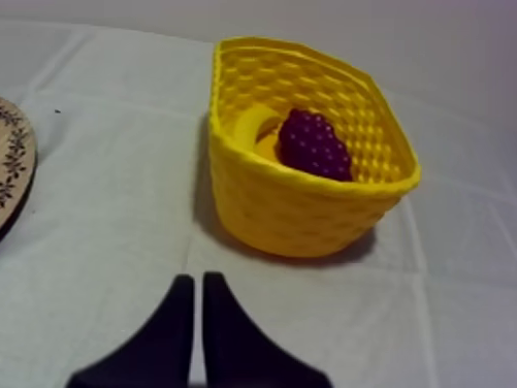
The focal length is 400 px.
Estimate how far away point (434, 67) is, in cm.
58.5
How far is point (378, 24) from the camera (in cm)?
55.7
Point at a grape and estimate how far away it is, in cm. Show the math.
Position in the image: (313, 142)
Edge pixels: (278, 134), (348, 152)
Apparent size = sqrt((348 - 278)**2 + (152 - 134)**2) = 72 px
Real size ~ 7.6 cm
Distance = focal length * real size / apparent size = 400 * 7.6 / 72 = 42.2 cm
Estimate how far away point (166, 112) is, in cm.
45.6
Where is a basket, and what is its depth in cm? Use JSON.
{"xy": [301, 207], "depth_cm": 27.5}
